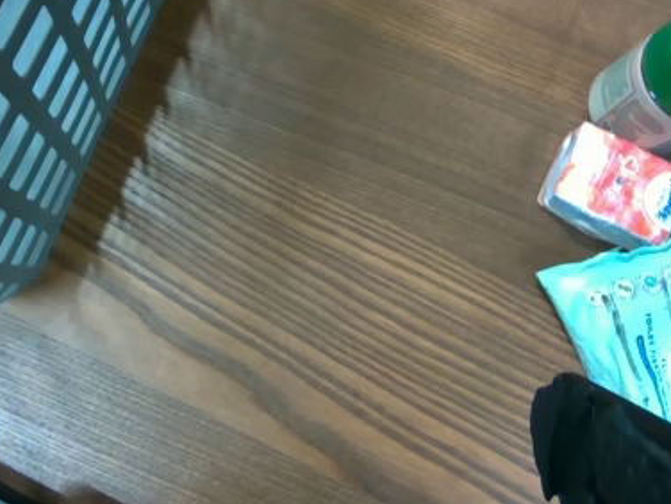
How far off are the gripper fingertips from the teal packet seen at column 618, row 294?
Roughly 30.9 cm
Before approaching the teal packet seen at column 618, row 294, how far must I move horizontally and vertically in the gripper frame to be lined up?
Right by 20.1 cm / down by 12.1 cm
